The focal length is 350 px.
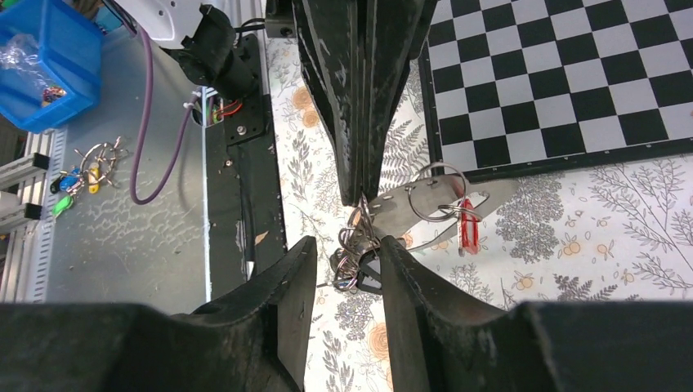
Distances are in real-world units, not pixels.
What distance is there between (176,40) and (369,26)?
15.35 inches

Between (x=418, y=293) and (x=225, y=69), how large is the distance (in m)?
0.509

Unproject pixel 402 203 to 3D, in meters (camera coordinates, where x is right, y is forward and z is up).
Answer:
(0.022, 0.149, -0.002)

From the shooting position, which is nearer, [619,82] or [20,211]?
[619,82]

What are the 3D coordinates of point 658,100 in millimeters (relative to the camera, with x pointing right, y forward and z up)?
(313, 355, 102)

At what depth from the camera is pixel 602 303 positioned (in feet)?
0.111

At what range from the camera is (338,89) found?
0.127 meters

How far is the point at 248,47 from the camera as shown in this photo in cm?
58.8

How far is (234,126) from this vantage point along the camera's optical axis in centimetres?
55.3

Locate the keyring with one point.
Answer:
(449, 215)

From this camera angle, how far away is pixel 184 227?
0.538 metres

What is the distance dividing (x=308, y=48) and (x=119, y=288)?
0.560 metres

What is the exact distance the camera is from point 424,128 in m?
0.453

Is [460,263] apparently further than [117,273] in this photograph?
No

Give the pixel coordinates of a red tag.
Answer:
(467, 233)

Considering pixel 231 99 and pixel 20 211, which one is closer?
pixel 231 99

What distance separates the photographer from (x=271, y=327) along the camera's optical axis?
6.7 cm

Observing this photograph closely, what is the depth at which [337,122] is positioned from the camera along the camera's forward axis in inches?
5.22

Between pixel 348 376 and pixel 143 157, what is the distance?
50.0 centimetres
